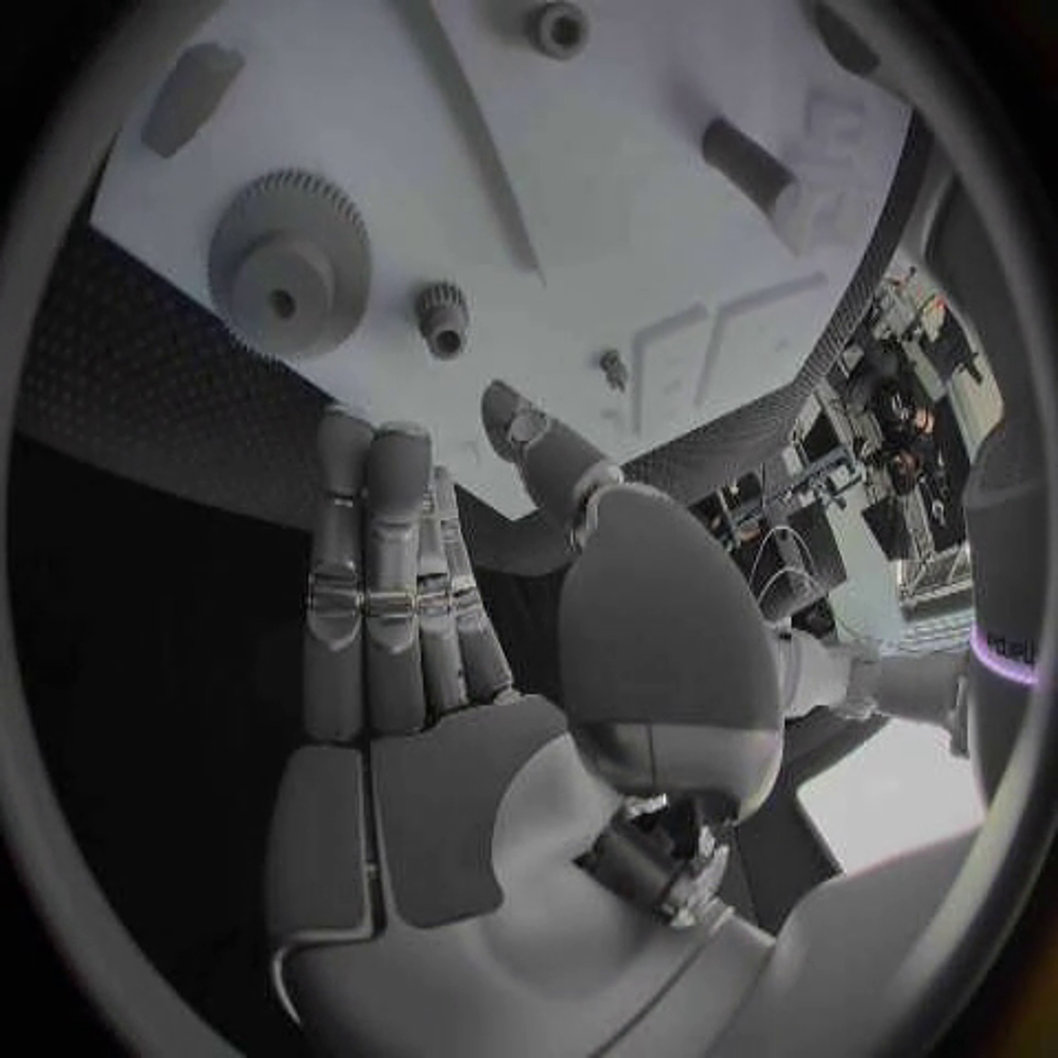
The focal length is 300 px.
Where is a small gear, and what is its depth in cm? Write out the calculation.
Pixel: (441, 309)
Edge pixels: (443, 283), (443, 358)
Size in the image = 358 - 283 = 75 px
Physical size ≈ 2.7 cm
Depth = focal length * physical size / size in the image = 300 * 2.7 / 75 = 10.8 cm
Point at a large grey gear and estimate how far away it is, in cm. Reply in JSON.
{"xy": [292, 252], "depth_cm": 5.7}
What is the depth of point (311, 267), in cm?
6.4
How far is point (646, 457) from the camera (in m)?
0.333
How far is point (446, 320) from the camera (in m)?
0.101
